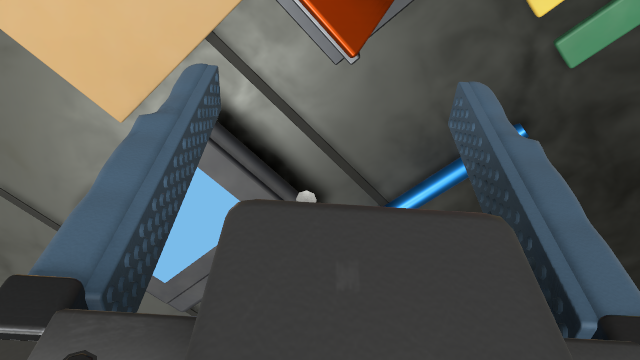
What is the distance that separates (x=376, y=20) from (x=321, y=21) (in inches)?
1.89

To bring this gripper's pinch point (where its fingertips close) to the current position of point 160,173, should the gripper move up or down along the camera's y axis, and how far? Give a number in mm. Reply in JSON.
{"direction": "down", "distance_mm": 28}

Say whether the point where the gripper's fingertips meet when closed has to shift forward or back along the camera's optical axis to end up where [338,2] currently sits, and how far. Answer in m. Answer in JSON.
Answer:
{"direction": "forward", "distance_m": 0.167}

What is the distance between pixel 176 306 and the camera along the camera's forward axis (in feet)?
1.93

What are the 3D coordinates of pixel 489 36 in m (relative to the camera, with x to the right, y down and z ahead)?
(0.148, -0.125, 0.414)

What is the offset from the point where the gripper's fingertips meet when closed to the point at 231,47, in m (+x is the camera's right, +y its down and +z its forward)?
(-0.085, -0.089, 0.260)

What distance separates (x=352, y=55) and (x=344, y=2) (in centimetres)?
3.7

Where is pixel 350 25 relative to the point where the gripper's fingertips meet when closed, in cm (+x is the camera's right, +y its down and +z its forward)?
(1.6, -8.1, 17.3)

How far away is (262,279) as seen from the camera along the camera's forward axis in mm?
42

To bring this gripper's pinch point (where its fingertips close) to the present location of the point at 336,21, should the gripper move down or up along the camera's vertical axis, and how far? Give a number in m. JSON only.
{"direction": "up", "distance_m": 0.081}

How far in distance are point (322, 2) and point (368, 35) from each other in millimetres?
43

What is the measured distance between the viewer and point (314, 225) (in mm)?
48

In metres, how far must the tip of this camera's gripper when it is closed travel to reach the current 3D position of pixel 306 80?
0.28

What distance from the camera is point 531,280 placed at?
1.74 inches

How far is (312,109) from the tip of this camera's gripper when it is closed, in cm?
29.7

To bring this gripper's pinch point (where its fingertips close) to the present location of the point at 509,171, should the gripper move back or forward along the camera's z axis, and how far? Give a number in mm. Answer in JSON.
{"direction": "back", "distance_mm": 48}

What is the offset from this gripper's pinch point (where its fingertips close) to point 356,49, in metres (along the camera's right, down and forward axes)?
(0.020, -0.064, 0.175)

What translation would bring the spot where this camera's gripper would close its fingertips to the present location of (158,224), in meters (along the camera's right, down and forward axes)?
(-0.042, 0.039, -0.060)

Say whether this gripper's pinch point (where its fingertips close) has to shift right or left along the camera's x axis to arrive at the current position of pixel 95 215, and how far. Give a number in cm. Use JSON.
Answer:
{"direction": "left", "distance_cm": 5.0}

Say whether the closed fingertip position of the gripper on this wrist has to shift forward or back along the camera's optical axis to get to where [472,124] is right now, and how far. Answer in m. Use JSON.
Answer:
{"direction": "back", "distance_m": 0.024}
